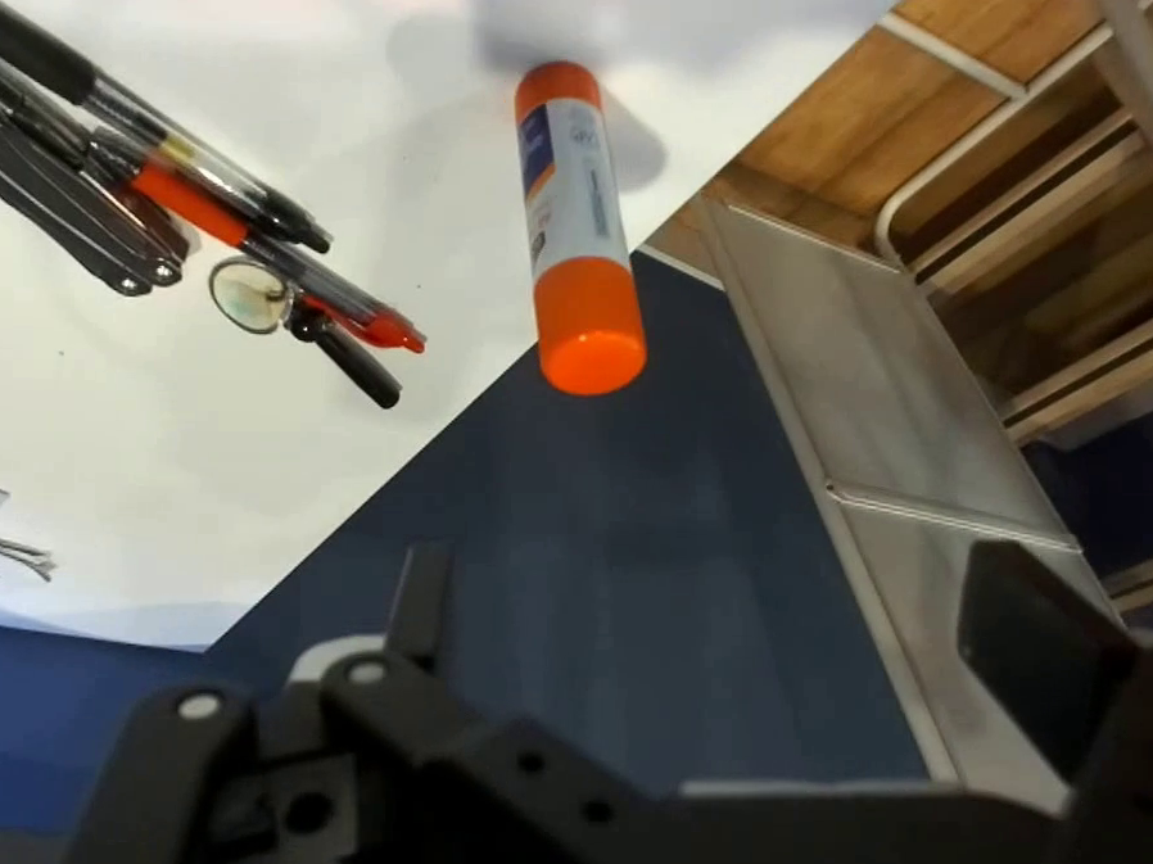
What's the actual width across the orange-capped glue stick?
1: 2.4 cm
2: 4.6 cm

1

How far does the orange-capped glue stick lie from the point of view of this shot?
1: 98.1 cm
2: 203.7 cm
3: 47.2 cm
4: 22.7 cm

4

